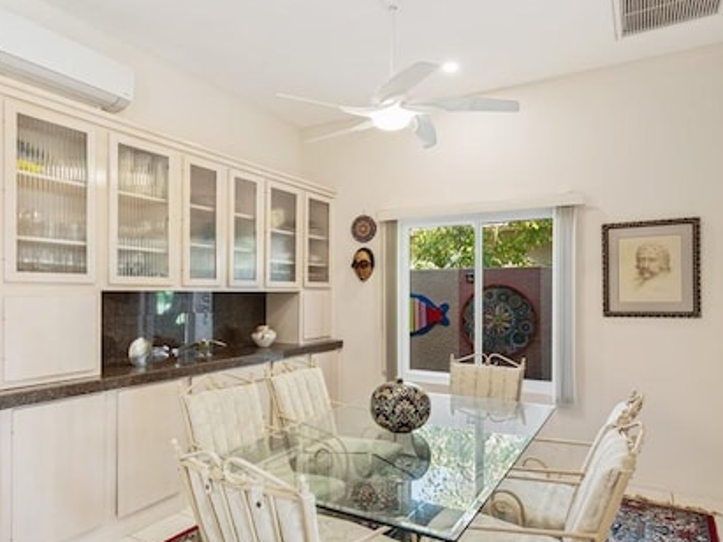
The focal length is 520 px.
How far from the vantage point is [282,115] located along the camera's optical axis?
15.6 ft

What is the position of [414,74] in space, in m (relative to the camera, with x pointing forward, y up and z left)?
(2.28, 0.84, -0.22)

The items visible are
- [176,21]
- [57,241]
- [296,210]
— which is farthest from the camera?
[296,210]

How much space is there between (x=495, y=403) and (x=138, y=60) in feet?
10.6

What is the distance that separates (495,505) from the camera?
2311 mm

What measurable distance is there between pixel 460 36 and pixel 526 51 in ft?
1.79

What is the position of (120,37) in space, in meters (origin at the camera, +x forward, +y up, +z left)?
(3.28, 1.48, 1.55)

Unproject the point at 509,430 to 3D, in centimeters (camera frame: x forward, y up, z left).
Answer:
(265, -82, -75)

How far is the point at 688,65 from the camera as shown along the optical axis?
3.58 meters

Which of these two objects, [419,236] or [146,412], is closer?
[146,412]

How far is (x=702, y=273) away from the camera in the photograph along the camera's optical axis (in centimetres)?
349

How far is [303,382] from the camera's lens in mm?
3024

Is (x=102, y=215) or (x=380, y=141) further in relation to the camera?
(x=380, y=141)

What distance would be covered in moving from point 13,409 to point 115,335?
1.06 metres

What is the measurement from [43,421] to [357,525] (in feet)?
5.20

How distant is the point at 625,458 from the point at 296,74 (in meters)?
3.31

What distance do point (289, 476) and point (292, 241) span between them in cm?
262

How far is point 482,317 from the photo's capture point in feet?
13.8

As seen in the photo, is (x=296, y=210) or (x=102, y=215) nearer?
(x=102, y=215)

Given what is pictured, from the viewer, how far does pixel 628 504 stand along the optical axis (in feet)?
10.9

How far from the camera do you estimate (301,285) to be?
4.42m

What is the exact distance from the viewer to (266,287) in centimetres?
408

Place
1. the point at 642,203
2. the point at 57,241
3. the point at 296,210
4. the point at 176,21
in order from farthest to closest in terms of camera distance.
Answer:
the point at 296,210, the point at 642,203, the point at 176,21, the point at 57,241
